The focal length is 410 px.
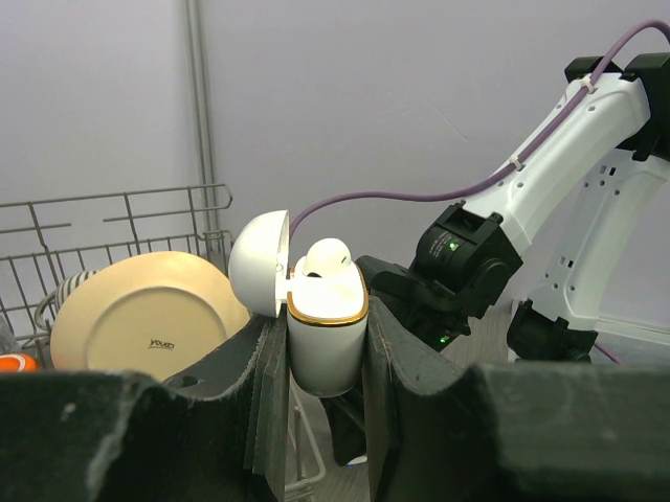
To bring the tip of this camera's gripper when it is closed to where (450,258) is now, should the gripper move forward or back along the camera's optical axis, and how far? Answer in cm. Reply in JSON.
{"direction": "forward", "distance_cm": 20.3}

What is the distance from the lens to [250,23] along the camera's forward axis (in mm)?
821

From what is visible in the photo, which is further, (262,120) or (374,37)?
(262,120)

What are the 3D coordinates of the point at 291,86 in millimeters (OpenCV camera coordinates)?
(-90, -339, 830)

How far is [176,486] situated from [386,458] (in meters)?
0.04

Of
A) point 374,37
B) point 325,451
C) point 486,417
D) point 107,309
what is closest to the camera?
point 486,417

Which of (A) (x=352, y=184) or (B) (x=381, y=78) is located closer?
(B) (x=381, y=78)

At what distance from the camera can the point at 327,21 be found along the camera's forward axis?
2.493 feet

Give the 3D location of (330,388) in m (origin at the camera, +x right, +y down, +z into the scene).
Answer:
(-0.002, 0.036, 0.110)

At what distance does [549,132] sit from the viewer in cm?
36.3

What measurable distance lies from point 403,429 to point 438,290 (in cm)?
30.2

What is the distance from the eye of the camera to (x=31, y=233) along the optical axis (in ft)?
2.17

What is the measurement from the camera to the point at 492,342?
68.1cm

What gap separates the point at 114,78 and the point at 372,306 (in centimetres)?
81.4

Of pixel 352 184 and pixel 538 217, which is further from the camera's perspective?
pixel 352 184

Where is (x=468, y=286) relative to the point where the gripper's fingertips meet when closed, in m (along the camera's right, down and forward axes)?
(0.115, 0.009, 0.197)

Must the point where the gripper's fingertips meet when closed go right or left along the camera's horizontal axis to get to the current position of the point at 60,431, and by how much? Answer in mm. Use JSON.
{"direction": "left", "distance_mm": 18}

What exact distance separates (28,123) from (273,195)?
0.46m

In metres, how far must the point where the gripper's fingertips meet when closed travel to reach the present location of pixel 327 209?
0.75

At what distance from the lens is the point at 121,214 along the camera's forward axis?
805 mm

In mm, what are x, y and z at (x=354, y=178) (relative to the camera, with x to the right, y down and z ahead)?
(37, -153, 841)

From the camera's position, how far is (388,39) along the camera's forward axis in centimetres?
72.7

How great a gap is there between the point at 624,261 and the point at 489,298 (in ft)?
1.66

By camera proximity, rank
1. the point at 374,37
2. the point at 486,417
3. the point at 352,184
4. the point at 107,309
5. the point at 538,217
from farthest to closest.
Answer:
the point at 352,184
the point at 374,37
the point at 107,309
the point at 538,217
the point at 486,417

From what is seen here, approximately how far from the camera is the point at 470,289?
0.34 m

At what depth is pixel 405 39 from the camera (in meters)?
0.72

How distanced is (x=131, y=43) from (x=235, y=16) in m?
0.21
